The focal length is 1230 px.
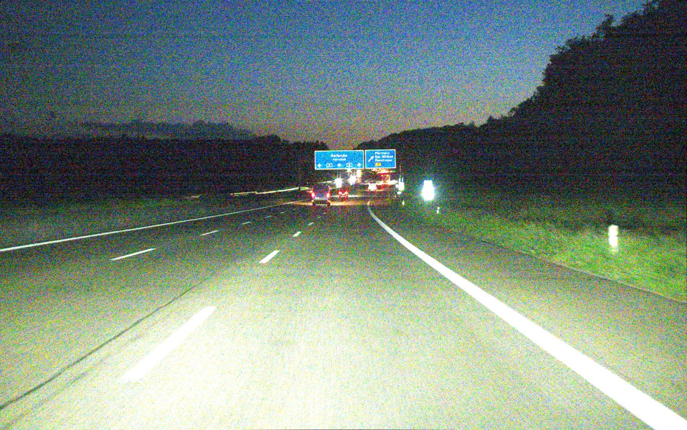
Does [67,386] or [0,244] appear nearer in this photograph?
[67,386]

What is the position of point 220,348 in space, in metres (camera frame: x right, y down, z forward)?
(-1.24, 1.40, 12.53)

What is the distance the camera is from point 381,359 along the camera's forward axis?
11855 millimetres

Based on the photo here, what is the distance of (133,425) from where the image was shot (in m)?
8.27

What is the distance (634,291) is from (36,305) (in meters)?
10.2

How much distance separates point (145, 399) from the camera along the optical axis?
9.39 meters

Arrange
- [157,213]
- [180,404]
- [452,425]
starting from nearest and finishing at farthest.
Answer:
[452,425] → [180,404] → [157,213]

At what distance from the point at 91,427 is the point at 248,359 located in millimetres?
3511

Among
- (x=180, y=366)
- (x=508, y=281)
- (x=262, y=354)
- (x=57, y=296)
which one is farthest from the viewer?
(x=508, y=281)

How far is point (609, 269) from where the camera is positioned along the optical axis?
2550cm

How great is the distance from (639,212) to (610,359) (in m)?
28.6

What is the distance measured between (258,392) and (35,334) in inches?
182

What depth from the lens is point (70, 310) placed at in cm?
1651

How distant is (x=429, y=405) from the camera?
30.3 ft

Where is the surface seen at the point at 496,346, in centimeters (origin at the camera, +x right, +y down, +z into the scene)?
(167, 145, 1320)

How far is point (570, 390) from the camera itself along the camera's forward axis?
1020cm

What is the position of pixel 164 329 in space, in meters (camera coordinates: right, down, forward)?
(-2.05, 1.37, 14.25)

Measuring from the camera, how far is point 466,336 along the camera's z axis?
1403 centimetres

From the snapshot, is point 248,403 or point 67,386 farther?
point 67,386

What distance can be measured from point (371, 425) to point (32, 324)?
290 inches

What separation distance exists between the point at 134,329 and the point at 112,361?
9.55ft

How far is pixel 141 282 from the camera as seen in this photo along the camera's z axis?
2191 centimetres

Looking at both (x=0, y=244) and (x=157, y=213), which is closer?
(x=0, y=244)
